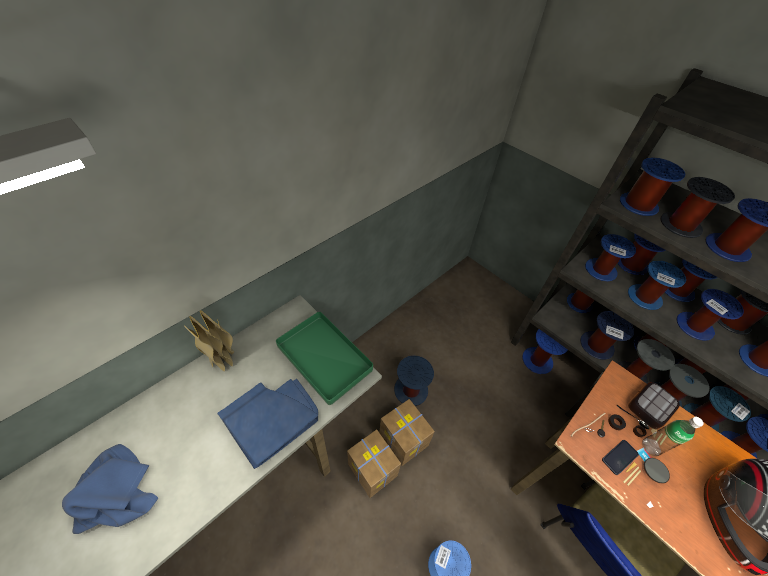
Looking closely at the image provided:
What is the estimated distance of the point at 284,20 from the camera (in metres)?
1.073

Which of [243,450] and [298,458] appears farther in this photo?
[298,458]

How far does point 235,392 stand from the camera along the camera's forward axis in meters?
1.543

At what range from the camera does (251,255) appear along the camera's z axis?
1.512m

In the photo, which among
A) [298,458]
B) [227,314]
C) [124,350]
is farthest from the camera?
[298,458]

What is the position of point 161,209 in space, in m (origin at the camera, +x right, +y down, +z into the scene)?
(-0.672, -0.237, 1.145)

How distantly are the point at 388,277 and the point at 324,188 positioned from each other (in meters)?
0.986

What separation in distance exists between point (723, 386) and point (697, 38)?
69.97 inches

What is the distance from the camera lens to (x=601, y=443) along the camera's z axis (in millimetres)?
1527

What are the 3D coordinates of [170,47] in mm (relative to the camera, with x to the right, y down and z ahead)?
(-520, -586, 924)

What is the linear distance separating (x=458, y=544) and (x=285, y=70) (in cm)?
205.0

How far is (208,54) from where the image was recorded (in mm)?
990

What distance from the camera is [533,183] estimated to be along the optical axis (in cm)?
246.3

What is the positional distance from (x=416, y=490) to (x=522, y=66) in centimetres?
240.8

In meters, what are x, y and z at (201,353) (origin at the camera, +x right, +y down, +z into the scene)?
(-0.789, 0.283, 1.638)

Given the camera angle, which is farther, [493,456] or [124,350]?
[493,456]

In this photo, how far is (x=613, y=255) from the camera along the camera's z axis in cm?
196.7

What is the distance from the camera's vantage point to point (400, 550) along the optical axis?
1892 mm

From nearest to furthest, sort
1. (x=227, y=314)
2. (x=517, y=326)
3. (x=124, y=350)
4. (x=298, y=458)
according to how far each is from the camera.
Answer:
(x=124, y=350) → (x=227, y=314) → (x=298, y=458) → (x=517, y=326)

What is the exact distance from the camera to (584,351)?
229.1 centimetres

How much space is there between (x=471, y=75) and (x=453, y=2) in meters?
0.393

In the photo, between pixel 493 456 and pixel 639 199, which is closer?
pixel 639 199

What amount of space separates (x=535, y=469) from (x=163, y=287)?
178.5 centimetres
